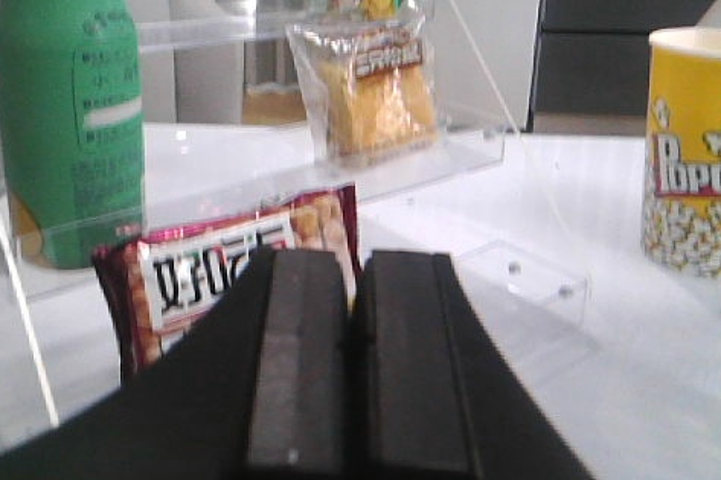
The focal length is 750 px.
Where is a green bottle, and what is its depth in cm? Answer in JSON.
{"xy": [64, 61], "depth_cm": 33.6}
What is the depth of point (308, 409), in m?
0.078
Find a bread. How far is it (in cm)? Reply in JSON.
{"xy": [375, 93], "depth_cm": 49.2}
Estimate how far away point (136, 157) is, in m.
0.374
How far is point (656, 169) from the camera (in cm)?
59.5
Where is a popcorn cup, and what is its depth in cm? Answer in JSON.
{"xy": [718, 153], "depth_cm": 55.4}
